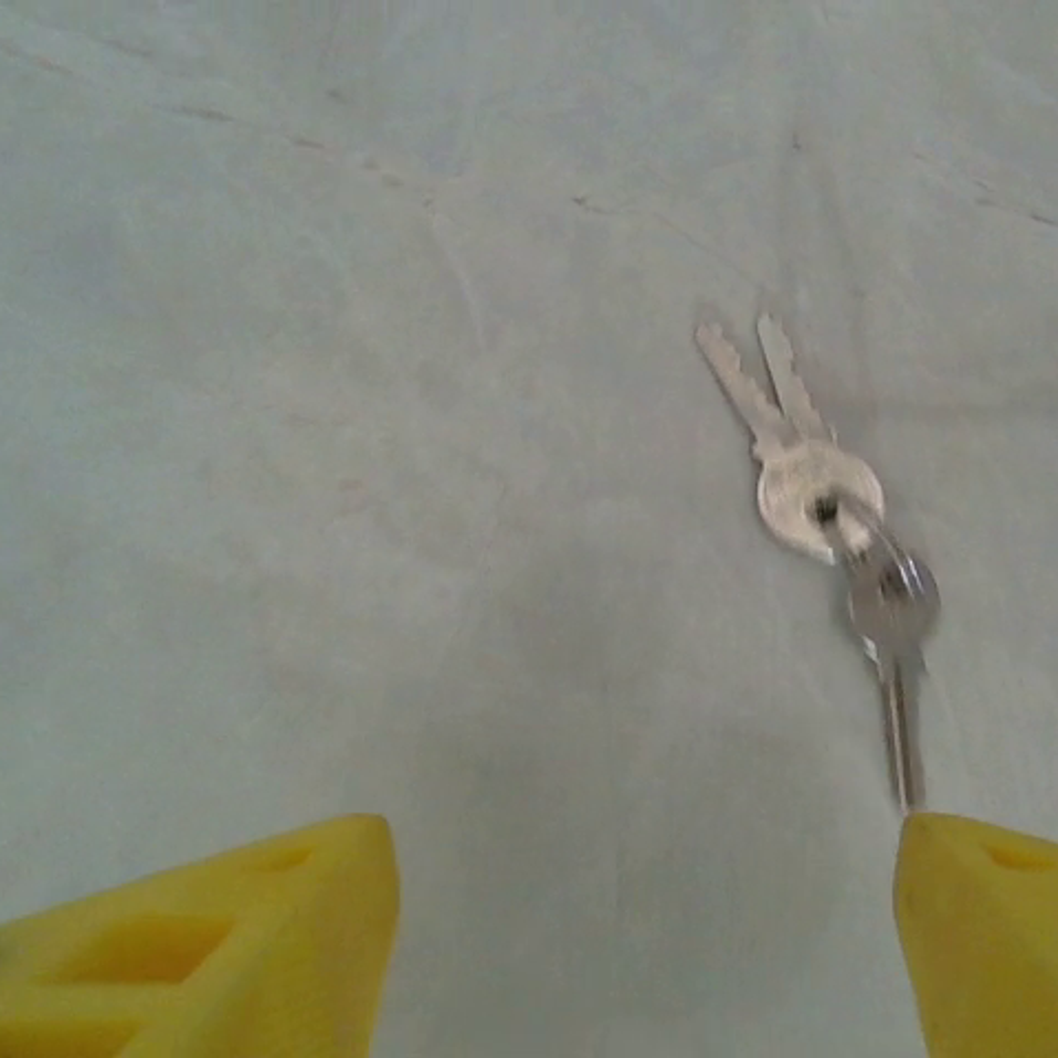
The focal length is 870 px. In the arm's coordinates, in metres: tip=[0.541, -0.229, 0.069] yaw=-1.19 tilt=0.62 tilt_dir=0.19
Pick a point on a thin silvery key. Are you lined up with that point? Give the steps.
Thin silvery key: at (807, 469)
Spot straight below the gripper: (613, 809)
Error right in the image ≈ 0.030 m
Error up in the image ≈ 0.051 m
Image right, in the arm's axes = (cos(yaw), sin(yaw)) = (cos(-1.19), sin(-1.19)) = (0.372, -0.928)
Image up, in the arm's axes = (-sin(yaw), cos(yaw)) = (0.928, 0.372)
Move = error right × image right + error up × image up = 0.030 × (0.372, -0.928) + 0.051 × (0.928, 0.372) = (0.058, -0.009) m
Goal = tip + move = (0.541, -0.229) + (0.058, -0.009) = (0.599, -0.238) m
Distance to move = √(0.058² + (-0.009)²) = 0.059 m
Lined up (within 0.02 m)? 0.059 ≥ 0.02, so no
